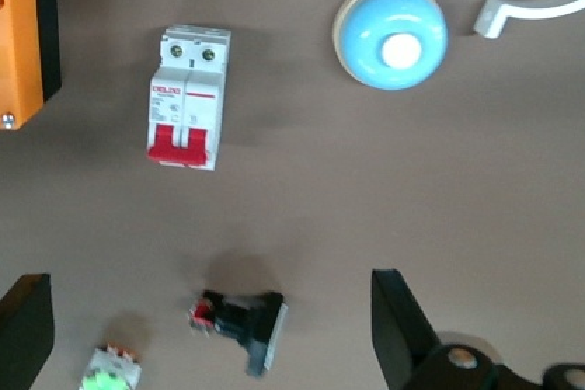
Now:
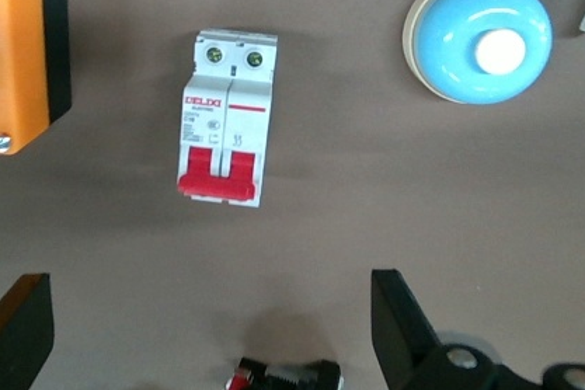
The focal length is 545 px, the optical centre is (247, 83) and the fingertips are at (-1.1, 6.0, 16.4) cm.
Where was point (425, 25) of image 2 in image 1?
[349, 25]
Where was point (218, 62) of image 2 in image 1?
[179, 56]
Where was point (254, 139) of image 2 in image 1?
[206, 119]
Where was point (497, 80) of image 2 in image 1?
[399, 73]
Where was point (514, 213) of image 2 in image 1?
[421, 176]
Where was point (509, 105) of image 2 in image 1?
[418, 89]
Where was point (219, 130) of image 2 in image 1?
[179, 112]
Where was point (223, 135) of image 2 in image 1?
[182, 115]
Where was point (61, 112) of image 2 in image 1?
[52, 92]
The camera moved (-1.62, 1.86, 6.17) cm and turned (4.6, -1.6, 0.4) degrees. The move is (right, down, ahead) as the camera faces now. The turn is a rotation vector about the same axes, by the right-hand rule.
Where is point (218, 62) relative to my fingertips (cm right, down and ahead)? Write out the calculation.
In image 1: (179, 56)
Lens distortion: small
Corrected for the turn = (179, 56) rotated by (-4.6, 1.6, -0.4) degrees = (194, 100)
Disparity in y = 100 - 62 = 38 px
Pixels from centre = 100 - 83 = 17 px
Depth = (focal length * move down - pixels from centre * move ahead) / disparity = (545 * 1.86 - 17 * 6.17) / 38 = (1013.7 - 104.89) / 38 = 908.81 / 38 = 23.9 cm
Right of the camera = (x - centre x) * depth / focal length = (218 - 247) * 23.9 / 545 = -1.3 cm
Down from the camera = (y - centre y) * depth / focal length = (62 - 83) * 23.9 / 545 = -0.9 cm
From the fingertips = (right, down, depth) - fingertips = (-1.3, -0.9, 23.9) - (-1.1, 6.0, 16.4) = (-0.2, -6.9, 7.5) cm
Would closing now pinch that exact spot? no
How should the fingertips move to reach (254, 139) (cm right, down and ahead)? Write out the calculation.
In image 1: (206, 119)
Lens distortion: small
Corrected for the turn = (206, 119) rotated by (-4.6, 1.6, -0.4) degrees = (221, 163)
Disparity in x = 221 - 254 = -33 px
Pixels from centre = 221 - 247 = -26 px
Depth = (focal length * move right - pixels from centre * move ahead) / disparity = (545 * (-1.62) - (-26) * 6.17) / (-33) = (-882.9 - (-160.42)) / (-33) = -722.48 / (-33) = 21.9 cm
Right of the camera = (x - centre x) * depth / focal length = (254 - 247) * 21.9 / 545 = 0.3 cm
Down from the camera = (y - centre y) * depth / focal length = (139 - 83) * 21.9 / 545 = 2.3 cm
From the fingertips = (right, down, depth) - fingertips = (0.3, 2.3, 21.9) - (-1.1, 6.0, 16.4) = (1.4, -3.7, 5.5) cm
Would closing now pinch that exact spot? no
